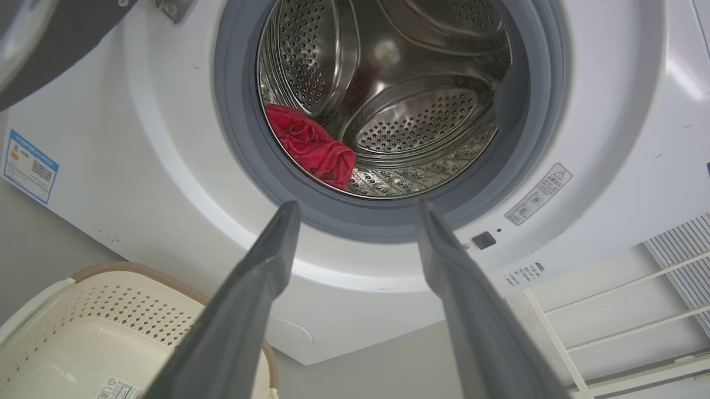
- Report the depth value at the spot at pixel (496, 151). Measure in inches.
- Measured from the camera, the spot at pixel (496, 151) is 13.1 inches away.
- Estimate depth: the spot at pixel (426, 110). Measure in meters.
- From the lens, the spot at pixel (426, 110) is about 0.682 meters away.
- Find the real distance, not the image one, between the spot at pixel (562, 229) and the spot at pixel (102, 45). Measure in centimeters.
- The actual distance between the spot at pixel (562, 229) and the spot at pixel (102, 45) is close to 51.7 centimeters.
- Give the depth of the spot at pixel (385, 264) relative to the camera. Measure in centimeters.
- The spot at pixel (385, 264) appears at a camera distance of 41.9 centimeters.
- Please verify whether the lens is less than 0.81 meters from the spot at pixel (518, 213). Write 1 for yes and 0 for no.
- 1
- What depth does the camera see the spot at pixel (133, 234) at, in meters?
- From where the picture was taken, the spot at pixel (133, 234) is about 0.426 meters away.
